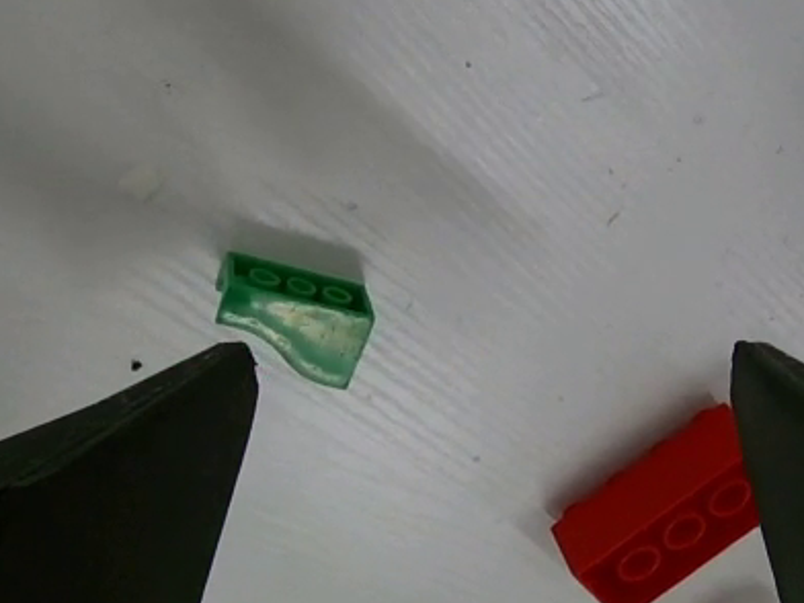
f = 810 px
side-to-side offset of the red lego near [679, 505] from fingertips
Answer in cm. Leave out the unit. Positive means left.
-5.0
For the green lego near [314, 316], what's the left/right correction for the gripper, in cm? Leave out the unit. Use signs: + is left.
+3.7
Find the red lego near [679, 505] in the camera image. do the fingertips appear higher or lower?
higher
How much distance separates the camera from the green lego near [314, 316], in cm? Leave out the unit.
16.7
